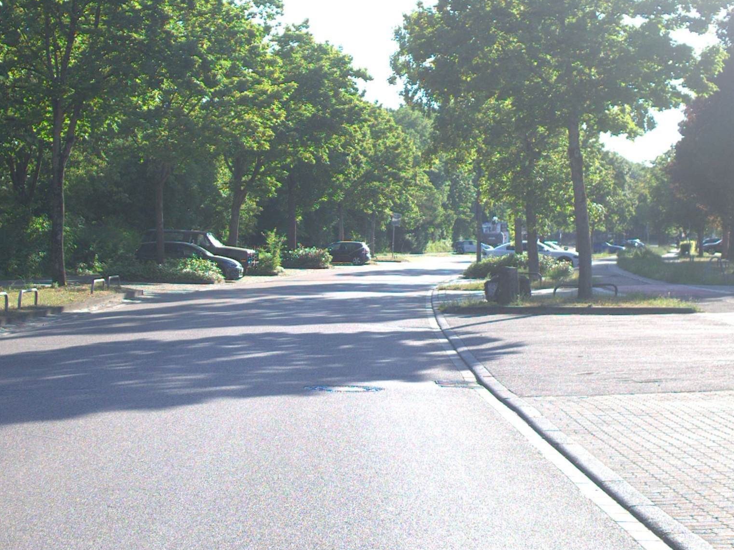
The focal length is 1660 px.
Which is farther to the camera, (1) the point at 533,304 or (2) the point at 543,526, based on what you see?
(1) the point at 533,304

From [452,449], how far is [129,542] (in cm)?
443

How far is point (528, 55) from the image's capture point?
33.8 metres

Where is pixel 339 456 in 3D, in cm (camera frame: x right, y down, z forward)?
(-20, 130, 1196)

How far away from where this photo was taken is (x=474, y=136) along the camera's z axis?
4838 centimetres

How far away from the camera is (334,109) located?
2893 inches

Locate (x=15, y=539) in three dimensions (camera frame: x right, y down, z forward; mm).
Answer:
(-1775, 1327, 8352)

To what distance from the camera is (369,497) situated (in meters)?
10.1

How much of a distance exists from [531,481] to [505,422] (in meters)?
3.86

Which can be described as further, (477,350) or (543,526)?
(477,350)

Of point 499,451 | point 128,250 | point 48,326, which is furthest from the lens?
point 128,250

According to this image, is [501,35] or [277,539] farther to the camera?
[501,35]

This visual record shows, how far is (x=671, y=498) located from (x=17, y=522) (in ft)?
13.0

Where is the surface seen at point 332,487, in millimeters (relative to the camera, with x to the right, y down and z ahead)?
(-215, 1316, 10351)

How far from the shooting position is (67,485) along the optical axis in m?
10.2

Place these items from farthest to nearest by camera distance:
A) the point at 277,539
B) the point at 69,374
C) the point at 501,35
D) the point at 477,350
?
the point at 501,35
the point at 477,350
the point at 69,374
the point at 277,539

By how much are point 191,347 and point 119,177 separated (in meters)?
52.8

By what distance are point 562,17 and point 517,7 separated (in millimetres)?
1216

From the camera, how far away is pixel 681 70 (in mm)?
34024

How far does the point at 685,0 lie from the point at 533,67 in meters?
3.63

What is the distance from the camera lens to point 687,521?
9.35 m

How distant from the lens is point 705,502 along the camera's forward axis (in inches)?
393

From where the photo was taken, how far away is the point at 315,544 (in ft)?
27.5
